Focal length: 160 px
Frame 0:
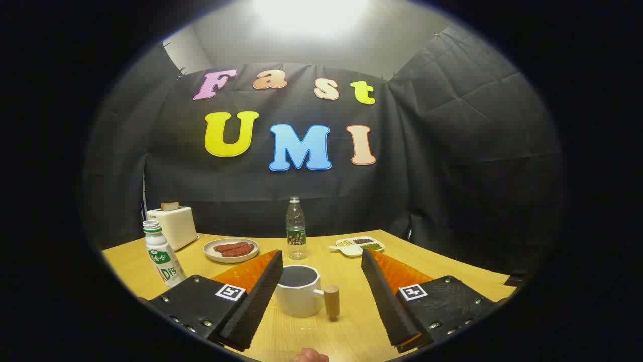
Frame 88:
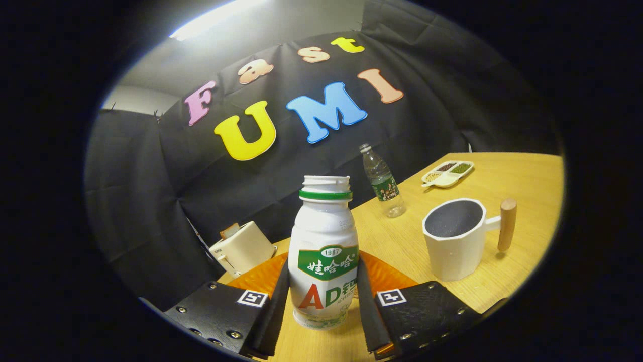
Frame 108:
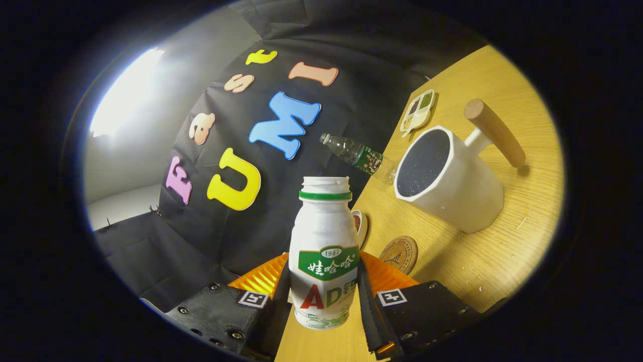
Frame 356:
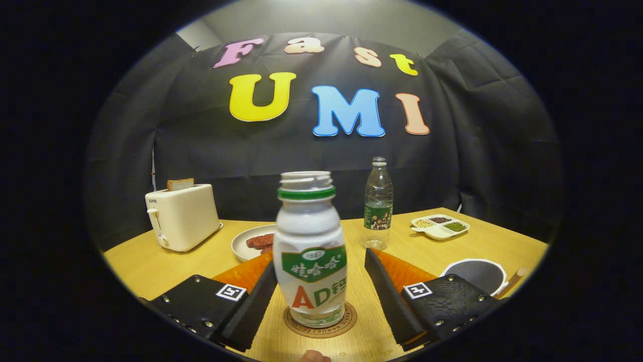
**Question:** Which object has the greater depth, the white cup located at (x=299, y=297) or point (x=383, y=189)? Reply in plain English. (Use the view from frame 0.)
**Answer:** When the white cup located at (x=299, y=297) and point (x=383, y=189) are compared by camera distance, the farther is point (x=383, y=189).

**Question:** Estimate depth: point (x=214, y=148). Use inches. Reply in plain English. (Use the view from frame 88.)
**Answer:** The z-distance from the camera to point (x=214, y=148) is 27.4 inches.

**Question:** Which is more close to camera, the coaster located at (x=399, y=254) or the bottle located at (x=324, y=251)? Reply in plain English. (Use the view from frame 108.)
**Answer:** Looking at the coaster located at (x=399, y=254) and the bottle located at (x=324, y=251), the camera sits closer to the bottle.

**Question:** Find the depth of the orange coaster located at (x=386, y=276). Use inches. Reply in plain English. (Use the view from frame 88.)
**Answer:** In camera coordinates, the orange coaster located at (x=386, y=276) has a depth of 3.6 inches.

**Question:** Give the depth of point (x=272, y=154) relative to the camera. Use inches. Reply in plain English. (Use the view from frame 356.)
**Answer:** In camera coordinates, point (x=272, y=154) has a depth of 24.1 inches.

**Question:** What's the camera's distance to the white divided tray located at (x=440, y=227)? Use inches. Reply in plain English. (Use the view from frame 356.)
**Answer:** The white divided tray located at (x=440, y=227) has a depth from the camera of 14.1 inches.

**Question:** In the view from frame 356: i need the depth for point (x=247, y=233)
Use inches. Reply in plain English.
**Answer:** The range from the camera to point (x=247, y=233) is 13.6 inches.

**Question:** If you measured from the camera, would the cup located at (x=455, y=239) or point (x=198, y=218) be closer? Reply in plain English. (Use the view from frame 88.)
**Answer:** Between the cup located at (x=455, y=239) and point (x=198, y=218), the lens is nearest to the cup located at (x=455, y=239).

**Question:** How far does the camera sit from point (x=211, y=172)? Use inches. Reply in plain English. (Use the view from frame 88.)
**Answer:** The z-distance from the camera to point (x=211, y=172) is 27.7 inches.

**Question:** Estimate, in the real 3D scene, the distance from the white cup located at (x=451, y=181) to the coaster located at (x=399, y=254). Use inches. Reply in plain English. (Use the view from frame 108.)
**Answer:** The vector from the white cup located at (x=451, y=181) to the coaster located at (x=399, y=254) has a length of 6.1 inches.

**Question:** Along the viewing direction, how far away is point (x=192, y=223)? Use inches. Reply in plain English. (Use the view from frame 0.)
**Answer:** Measured from the camera, point (x=192, y=223) is 19.2 inches away.

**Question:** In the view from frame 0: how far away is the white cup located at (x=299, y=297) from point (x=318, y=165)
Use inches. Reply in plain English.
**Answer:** The distance separating point (x=318, y=165) and the white cup located at (x=299, y=297) is roughly 30.6 inches.

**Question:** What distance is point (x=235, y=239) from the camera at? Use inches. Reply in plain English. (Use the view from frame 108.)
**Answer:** Point (x=235, y=239) sits 30.2 inches from the camera.

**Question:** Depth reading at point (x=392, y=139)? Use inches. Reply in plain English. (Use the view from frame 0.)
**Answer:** The photo places point (x=392, y=139) at a depth of 38.6 inches.

